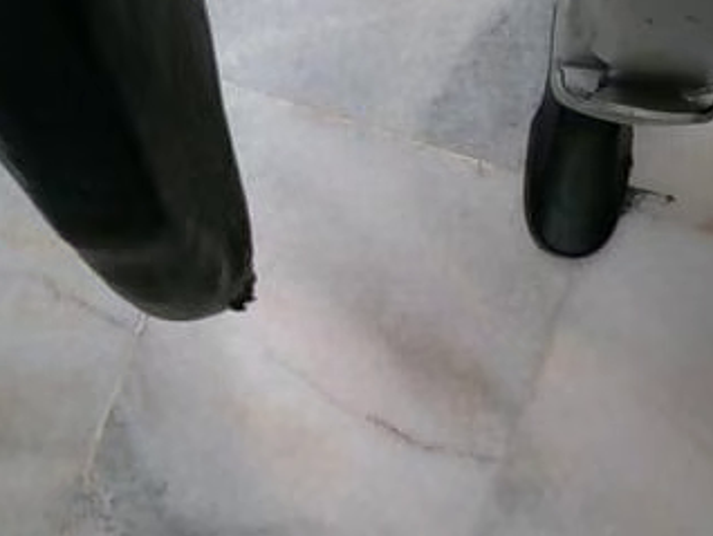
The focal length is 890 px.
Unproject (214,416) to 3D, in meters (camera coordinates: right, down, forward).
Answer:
(-0.099, 0.105, 0.646)

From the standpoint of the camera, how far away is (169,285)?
0.098m

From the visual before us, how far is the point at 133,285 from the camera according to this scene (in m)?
0.100

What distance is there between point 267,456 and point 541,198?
26.0 cm

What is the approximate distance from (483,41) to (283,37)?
14.0 cm

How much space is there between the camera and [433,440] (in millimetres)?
618

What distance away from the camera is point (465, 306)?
24.41 inches

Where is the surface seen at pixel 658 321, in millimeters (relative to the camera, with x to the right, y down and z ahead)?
(206, 36, 597)

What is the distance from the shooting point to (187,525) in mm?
643

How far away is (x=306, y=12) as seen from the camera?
2.167ft

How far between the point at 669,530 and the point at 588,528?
5.6cm

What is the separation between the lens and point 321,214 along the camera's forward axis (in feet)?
2.104

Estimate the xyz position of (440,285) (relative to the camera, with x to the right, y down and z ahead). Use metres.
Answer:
(0.059, 0.013, 0.624)

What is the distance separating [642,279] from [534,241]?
0.078m

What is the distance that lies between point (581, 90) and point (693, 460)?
0.281 meters

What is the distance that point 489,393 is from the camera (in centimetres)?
61.3

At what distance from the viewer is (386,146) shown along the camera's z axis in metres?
0.639

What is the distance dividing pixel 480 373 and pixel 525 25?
0.239m
